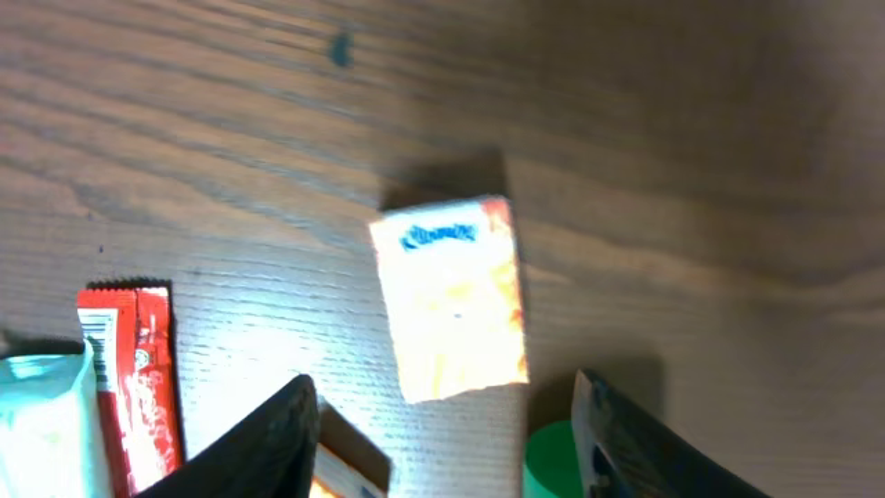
To find the orange-and-white tissue pack in the image after spotting the red snack bar, should I look right or left?
Answer:
right
Which direction, left or right, must x grow across the image so that the orange-and-white tissue pack gets a larger x than the red snack bar?
Answer:
right
Treated as a south-up map, would the red snack bar lie to the south of the orange-and-white tissue pack?
Answer:
no
